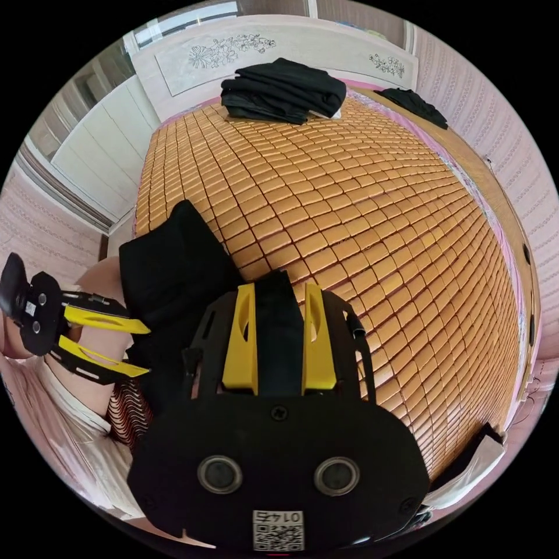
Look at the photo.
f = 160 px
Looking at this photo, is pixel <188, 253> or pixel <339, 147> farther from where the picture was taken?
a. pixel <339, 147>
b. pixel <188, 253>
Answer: a. pixel <339, 147>
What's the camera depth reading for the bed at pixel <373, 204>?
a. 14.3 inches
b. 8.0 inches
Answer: b. 8.0 inches
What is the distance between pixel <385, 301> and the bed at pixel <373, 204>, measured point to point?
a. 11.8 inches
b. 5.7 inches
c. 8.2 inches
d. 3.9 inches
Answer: b. 5.7 inches
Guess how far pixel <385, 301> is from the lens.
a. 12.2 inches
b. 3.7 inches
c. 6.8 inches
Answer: c. 6.8 inches
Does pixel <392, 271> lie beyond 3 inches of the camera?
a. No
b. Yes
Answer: b. Yes
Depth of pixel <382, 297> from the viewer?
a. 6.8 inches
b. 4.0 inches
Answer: a. 6.8 inches
